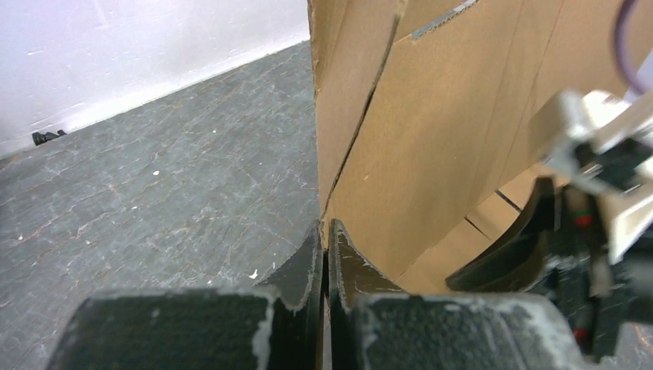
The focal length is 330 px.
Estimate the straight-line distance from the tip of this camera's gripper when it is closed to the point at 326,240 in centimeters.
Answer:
2.9

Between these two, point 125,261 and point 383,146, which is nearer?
point 383,146

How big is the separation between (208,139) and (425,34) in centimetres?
38.7

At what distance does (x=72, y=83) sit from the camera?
1.550 feet

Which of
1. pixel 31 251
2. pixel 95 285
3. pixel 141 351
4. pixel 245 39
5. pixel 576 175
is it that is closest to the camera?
pixel 141 351

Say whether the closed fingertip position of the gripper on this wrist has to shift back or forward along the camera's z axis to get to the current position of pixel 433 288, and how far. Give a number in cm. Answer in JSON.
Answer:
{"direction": "forward", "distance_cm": 17.2}

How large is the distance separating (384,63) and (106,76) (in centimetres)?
51.0

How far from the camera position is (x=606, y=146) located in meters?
0.140

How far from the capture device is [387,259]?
0.271m

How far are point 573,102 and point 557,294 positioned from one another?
0.100 meters

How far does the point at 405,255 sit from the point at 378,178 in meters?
0.129

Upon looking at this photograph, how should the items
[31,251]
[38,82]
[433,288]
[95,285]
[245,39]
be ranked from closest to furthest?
1. [433,288]
2. [95,285]
3. [31,251]
4. [38,82]
5. [245,39]

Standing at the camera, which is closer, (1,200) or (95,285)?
(95,285)

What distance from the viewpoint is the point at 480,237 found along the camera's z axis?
34.7cm

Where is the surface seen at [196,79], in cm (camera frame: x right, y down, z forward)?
(-22.8, -18.0, 56.0)

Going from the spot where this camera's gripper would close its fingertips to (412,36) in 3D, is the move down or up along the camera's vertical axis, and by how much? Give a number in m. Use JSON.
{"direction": "up", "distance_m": 0.085}

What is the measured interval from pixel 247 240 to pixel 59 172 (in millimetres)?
283

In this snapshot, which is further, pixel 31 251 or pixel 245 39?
pixel 245 39

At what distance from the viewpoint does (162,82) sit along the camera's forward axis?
21.36 inches

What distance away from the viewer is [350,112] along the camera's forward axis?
0.151 m

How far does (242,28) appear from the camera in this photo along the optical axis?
0.571 meters

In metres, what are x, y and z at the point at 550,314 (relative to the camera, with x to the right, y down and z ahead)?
(0.021, 0.013, 0.032)

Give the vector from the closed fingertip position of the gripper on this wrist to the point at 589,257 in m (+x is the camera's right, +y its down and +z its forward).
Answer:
(0.131, 0.017, 0.016)

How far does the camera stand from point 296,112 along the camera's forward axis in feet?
1.655

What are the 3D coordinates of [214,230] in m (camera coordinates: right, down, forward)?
(-0.136, 0.051, 0.384)

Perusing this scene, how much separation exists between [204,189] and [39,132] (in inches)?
11.10

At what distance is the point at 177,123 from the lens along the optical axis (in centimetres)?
49.1
